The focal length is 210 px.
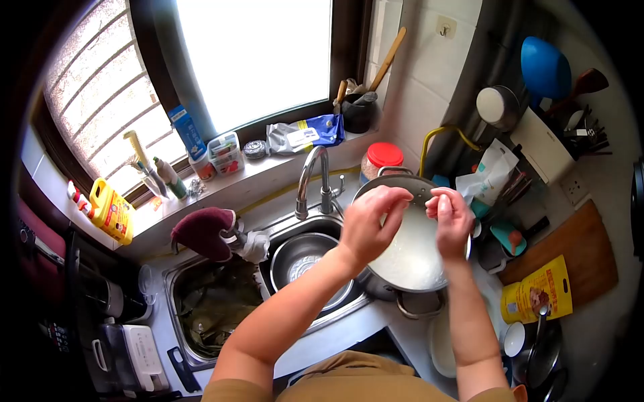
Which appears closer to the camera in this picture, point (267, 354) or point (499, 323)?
point (267, 354)

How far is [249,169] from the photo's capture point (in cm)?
60.1

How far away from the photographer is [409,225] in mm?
578

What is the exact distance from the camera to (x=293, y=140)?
621 mm

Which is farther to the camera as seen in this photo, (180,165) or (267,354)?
(180,165)

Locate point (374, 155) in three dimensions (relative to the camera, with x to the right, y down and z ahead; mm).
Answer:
(125, -162, 606)

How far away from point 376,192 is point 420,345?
499 millimetres

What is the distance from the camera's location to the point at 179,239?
361 mm

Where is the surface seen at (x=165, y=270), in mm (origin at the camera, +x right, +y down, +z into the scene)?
(-605, 223, 538)

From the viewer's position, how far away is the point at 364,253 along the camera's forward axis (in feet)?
0.85

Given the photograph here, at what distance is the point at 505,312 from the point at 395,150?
726mm

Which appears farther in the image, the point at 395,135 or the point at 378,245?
the point at 395,135

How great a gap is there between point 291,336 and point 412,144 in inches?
26.22

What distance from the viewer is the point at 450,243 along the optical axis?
0.26m

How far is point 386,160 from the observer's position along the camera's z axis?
0.59 metres

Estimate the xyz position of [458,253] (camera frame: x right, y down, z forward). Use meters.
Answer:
(0.189, 0.068, 0.265)

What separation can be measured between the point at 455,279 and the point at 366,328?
359 mm

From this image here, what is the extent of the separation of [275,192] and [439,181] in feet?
1.84

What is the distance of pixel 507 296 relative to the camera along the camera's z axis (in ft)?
1.69

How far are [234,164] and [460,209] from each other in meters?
0.58

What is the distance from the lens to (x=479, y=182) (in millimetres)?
484
